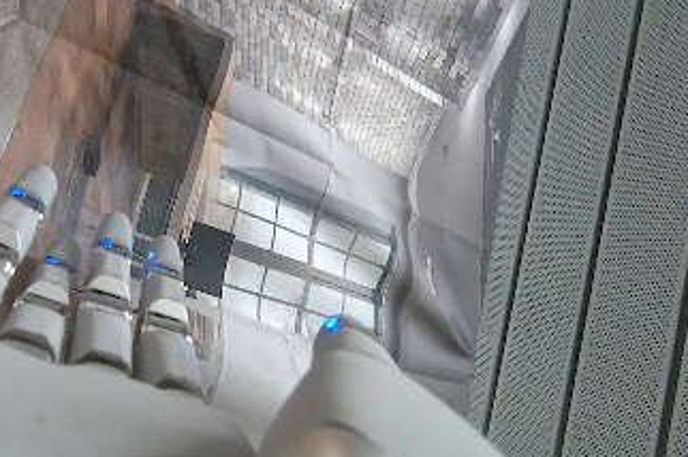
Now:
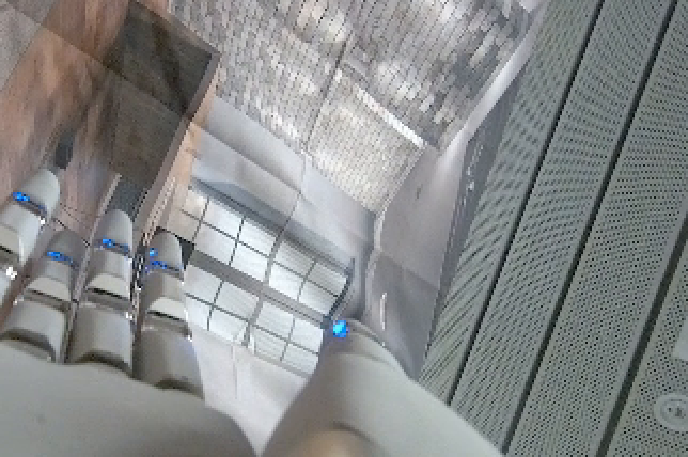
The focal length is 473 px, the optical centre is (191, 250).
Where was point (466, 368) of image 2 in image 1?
[512, 323]
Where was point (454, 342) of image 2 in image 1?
[492, 310]
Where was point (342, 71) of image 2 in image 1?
[353, 39]
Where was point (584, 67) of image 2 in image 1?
[575, 14]
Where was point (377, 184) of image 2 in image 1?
[404, 148]
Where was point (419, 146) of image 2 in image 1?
[439, 103]
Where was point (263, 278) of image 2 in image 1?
[307, 259]
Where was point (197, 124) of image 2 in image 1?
[220, 112]
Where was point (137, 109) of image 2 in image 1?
[159, 105]
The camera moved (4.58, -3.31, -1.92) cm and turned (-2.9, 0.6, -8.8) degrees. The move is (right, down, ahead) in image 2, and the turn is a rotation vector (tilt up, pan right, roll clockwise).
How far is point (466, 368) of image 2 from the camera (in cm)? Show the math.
In image 1: (512, 323)
Lens distortion: small, but non-square pixels can throw off triangulation
Estimated depth ≈ 139.9 cm
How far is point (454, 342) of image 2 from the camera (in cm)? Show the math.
In image 1: (492, 310)
Lens distortion: small, but non-square pixels can throw off triangulation
Estimated depth ≈ 144.6 cm
